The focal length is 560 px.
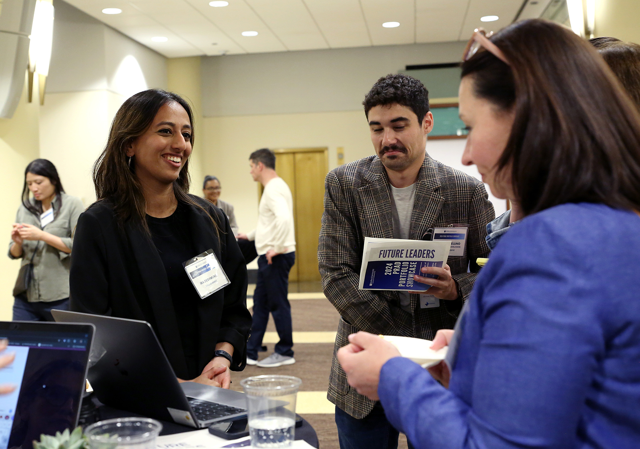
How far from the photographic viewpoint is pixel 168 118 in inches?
73.1

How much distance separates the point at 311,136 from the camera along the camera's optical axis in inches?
402

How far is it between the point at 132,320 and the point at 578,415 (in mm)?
726

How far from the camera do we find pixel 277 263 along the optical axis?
5.02m

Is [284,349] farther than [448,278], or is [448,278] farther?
[284,349]

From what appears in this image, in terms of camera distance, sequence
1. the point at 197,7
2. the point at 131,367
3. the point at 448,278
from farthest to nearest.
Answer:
1. the point at 197,7
2. the point at 448,278
3. the point at 131,367

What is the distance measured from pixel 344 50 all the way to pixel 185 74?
2862 mm

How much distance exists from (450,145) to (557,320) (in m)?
8.11

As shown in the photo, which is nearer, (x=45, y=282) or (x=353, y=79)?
(x=45, y=282)

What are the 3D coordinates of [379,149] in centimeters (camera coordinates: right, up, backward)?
(20, 25, -186)

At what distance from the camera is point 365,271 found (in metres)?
1.64

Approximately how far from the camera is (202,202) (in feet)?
6.44

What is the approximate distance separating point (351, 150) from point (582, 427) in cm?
962

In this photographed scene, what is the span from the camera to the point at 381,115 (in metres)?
1.85

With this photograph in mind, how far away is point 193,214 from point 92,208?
31cm

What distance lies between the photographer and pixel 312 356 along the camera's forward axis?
5184 mm

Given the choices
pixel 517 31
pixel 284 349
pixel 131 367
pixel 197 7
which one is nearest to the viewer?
pixel 517 31

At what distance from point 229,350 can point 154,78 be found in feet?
27.5

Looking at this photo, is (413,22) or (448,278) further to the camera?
(413,22)

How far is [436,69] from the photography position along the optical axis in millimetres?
9531

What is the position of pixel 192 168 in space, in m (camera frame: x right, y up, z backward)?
(-2.10, 0.92, -9.14)

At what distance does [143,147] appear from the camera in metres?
1.83

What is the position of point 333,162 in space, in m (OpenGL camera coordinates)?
(0.25, 1.14, -10.19)
